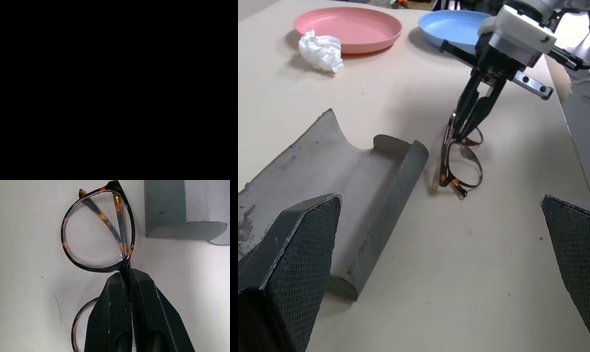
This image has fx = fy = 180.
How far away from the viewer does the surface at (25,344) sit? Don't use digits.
Four inches.

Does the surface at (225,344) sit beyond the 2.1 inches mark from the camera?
Yes.

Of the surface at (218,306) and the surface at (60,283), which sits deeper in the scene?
The surface at (218,306).

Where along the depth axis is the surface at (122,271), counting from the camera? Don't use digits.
Four inches.

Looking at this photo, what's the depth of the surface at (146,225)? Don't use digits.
Four inches.

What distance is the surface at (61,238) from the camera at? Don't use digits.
Four inches.

